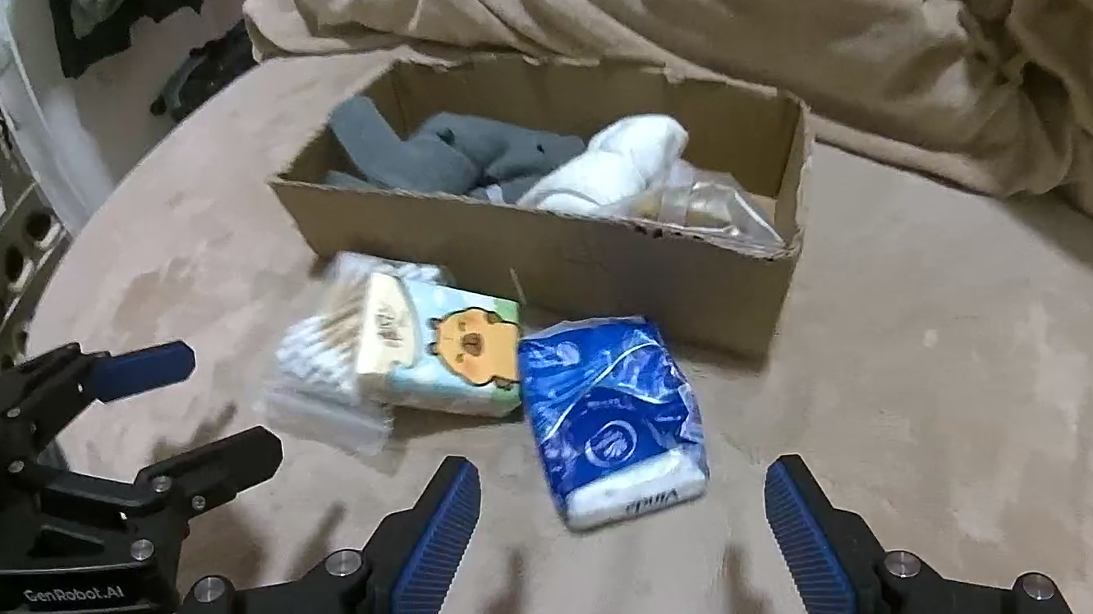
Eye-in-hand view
Can the camera see the open cardboard box right now?
yes
What depth does the camera see the white sock roll at (metres)? If it isn't there, say "none".
0.223 m.
Point to a blue tissue pack. If it isn't there, say "none".
<614, 423>
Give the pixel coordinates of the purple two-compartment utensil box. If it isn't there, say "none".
none
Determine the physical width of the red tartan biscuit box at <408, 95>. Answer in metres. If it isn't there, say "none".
none
